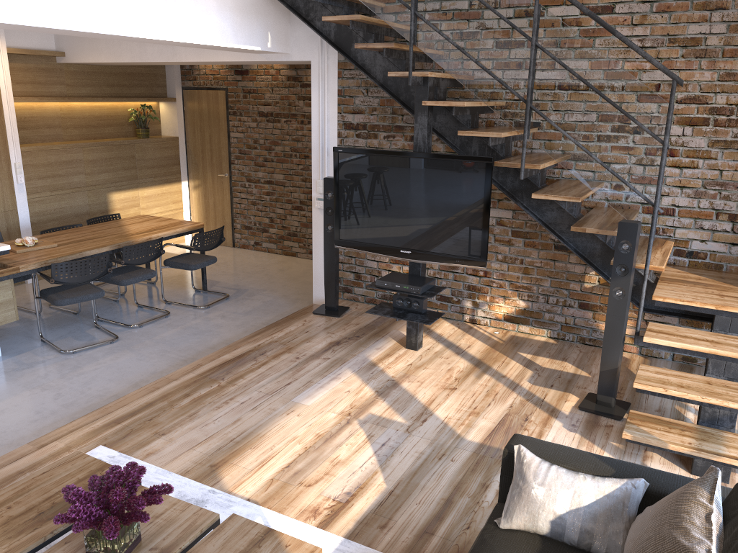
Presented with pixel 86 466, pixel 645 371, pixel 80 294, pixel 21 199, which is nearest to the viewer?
pixel 86 466

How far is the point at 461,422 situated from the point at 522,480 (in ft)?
4.95

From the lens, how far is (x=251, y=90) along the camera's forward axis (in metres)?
8.12

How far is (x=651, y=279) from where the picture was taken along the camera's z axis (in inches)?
168

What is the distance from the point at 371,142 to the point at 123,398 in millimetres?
2896

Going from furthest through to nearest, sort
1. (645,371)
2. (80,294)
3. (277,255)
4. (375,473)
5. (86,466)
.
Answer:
(277,255)
(80,294)
(645,371)
(375,473)
(86,466)

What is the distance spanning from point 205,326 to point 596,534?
4404mm

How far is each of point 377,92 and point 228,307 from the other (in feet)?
8.50

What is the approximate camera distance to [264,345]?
16.3ft

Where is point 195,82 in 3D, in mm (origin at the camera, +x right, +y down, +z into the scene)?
(-2308, -2718, 8510)

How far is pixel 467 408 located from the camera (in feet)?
13.2

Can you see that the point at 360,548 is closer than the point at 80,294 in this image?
Yes

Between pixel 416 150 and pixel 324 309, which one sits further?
pixel 324 309

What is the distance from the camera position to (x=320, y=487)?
10.5 ft

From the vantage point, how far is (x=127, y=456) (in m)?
3.42

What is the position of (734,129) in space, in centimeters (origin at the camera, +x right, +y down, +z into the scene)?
(244, -104, 425)

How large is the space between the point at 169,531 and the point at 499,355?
3.08 m

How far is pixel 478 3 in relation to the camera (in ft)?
12.8

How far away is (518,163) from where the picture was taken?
13.4 feet

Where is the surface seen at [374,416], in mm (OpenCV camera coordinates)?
(33, 796, 3903)

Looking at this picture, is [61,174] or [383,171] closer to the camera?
[383,171]

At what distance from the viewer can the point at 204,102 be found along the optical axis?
8.51 metres

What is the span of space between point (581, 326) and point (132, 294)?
4.54 metres
